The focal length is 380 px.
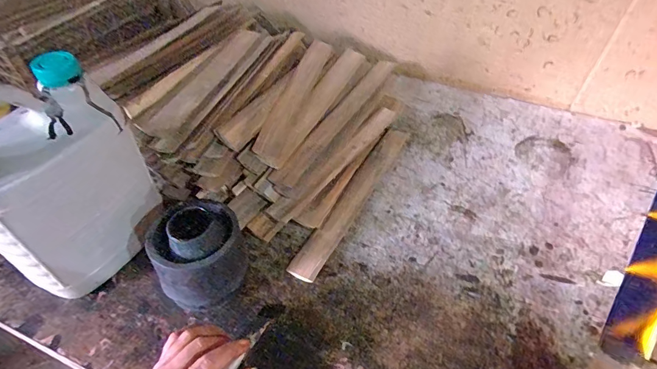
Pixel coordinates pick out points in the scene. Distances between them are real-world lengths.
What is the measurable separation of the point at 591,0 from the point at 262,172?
2.013ft

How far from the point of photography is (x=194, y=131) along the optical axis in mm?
542

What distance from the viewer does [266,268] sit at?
0.516m

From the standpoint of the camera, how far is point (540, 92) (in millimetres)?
749

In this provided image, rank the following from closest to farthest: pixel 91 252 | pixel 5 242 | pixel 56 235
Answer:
1. pixel 5 242
2. pixel 56 235
3. pixel 91 252

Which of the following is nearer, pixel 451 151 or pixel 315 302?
pixel 315 302

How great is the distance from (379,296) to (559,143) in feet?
1.523

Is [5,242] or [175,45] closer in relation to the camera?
[5,242]

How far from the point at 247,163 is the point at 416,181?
0.283 meters

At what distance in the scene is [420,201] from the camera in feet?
2.005

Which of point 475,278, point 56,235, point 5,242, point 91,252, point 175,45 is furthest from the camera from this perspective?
point 175,45

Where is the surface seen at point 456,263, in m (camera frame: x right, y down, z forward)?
(0.182, 0.113, 0.534)

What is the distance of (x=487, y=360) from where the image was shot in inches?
17.44

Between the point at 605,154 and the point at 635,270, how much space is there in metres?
0.337

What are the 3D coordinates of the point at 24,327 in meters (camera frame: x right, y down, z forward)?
(-0.362, 0.171, 0.448)

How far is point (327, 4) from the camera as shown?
0.835 metres

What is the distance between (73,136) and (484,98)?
0.724m

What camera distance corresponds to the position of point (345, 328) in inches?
18.50

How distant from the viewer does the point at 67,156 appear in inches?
15.01

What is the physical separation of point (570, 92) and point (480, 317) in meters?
0.505

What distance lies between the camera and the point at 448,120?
74.0 centimetres

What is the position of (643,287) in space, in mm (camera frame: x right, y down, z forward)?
(335, 110, 400)

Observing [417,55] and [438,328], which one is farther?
[417,55]
